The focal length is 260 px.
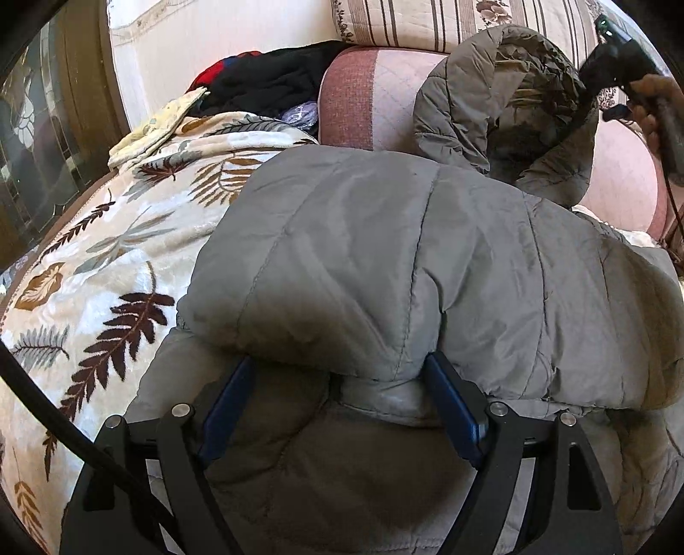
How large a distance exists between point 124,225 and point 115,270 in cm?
14.5

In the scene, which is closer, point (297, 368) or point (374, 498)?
point (374, 498)

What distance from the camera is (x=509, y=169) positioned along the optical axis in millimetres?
282

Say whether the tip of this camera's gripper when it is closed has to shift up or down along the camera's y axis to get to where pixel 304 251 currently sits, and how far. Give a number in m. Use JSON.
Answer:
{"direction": "up", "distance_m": 0.050}

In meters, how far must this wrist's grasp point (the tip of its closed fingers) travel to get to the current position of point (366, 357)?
0.03

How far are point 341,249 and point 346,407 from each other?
2.77 inches

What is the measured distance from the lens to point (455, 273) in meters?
0.11

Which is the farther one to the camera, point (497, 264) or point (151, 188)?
point (151, 188)

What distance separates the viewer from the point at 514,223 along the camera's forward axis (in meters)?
0.13

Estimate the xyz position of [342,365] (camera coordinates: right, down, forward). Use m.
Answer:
(0.001, 0.032, 0.103)

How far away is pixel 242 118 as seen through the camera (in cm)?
38.4

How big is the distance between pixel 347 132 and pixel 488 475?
443 mm

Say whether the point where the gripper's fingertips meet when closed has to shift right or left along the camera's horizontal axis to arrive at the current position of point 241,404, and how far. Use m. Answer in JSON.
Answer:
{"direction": "left", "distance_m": 0.038}

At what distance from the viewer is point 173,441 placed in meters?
0.05

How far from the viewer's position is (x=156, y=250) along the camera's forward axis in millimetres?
211

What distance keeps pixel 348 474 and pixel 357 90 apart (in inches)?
17.81

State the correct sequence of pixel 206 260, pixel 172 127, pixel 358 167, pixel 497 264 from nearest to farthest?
pixel 497 264
pixel 206 260
pixel 358 167
pixel 172 127

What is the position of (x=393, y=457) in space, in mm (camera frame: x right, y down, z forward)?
(22, 72, 92)

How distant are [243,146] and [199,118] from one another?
0.20 m

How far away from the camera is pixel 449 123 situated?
0.746 feet

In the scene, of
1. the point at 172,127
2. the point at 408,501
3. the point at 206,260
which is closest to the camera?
the point at 408,501

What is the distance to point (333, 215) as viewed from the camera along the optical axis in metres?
0.14

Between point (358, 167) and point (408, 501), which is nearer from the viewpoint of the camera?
point (408, 501)

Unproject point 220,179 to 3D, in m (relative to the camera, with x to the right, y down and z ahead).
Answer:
(-0.163, -0.144, 0.310)

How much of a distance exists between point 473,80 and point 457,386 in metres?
0.29

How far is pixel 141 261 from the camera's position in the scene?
7.79 inches

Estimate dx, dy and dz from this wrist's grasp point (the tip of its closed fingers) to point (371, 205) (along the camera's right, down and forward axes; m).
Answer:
(0.017, -0.079, 0.009)
